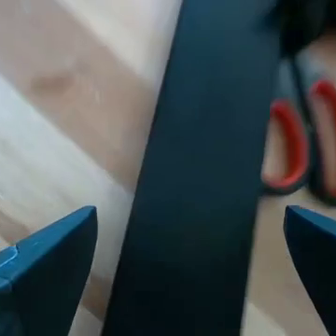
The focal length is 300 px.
Seen from the hand camera, aiming at the broad black strap at pixel (203, 140) calls for a shift up.
Measured sideways from the fingers, the position of the broad black strap at pixel (203, 140) is 6mm to the right.
